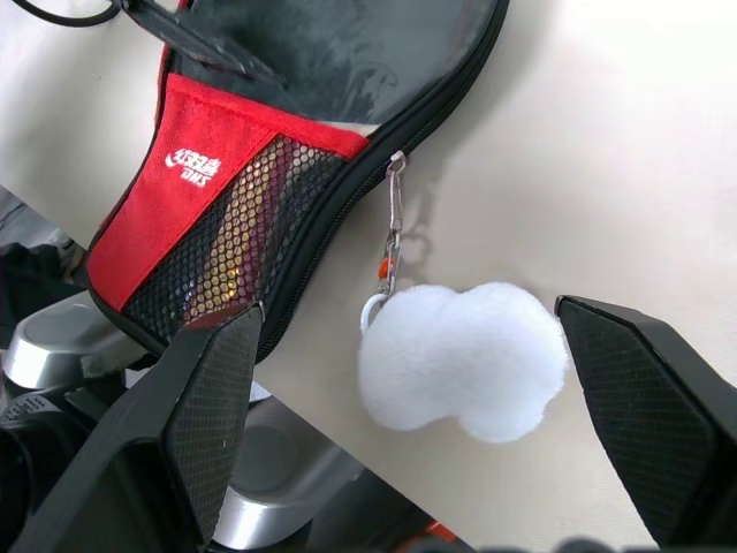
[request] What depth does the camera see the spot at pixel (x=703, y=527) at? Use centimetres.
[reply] 6.2 cm.
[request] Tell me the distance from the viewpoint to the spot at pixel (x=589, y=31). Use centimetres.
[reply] 19.2 cm.
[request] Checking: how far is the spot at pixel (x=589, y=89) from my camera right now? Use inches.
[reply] 7.4 in.
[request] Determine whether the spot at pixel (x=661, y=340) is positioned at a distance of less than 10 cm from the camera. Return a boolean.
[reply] True
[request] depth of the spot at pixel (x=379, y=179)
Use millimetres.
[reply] 195 mm.
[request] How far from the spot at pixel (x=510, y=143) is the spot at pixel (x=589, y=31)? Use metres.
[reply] 0.058 m.
